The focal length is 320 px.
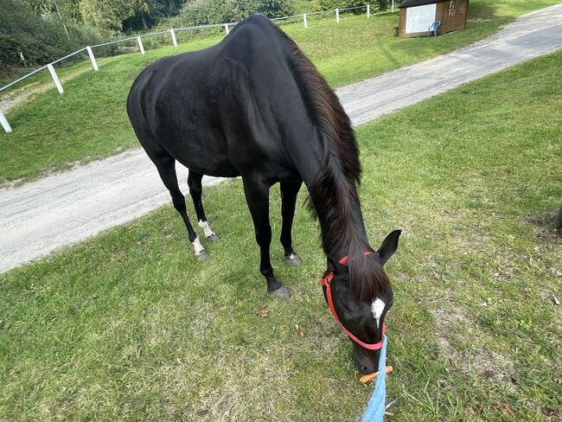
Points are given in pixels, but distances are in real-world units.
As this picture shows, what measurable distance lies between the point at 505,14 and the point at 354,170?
30.9 m

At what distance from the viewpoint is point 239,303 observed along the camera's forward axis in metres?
3.27

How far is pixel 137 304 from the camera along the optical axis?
340 cm

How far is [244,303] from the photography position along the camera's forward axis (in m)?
3.26

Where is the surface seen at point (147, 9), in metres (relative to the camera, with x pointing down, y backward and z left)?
(-27.55, -43.28, 18.23)

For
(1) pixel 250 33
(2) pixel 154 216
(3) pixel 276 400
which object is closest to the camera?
(3) pixel 276 400

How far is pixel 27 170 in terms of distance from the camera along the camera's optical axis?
750 cm

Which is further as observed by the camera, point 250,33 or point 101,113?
point 101,113

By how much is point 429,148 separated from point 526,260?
3.07 metres

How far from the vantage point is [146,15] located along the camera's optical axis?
152ft

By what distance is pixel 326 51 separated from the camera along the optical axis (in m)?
17.5

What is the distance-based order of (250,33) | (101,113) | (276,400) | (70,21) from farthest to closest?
(70,21), (101,113), (250,33), (276,400)

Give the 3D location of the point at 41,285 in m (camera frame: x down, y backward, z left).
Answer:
(0.91, -3.88, 2.93)

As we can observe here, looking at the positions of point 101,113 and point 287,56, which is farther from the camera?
point 101,113

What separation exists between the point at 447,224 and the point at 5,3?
26584 millimetres

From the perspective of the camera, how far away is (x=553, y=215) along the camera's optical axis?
3.65m

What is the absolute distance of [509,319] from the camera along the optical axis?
104 inches

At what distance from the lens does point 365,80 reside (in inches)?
481

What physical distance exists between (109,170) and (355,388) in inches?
281

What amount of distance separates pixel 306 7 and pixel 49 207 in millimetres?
47104

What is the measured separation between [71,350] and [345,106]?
8.71m

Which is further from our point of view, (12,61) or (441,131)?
(12,61)

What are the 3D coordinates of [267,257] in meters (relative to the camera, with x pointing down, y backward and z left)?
(0.48, -3.28, 0.14)
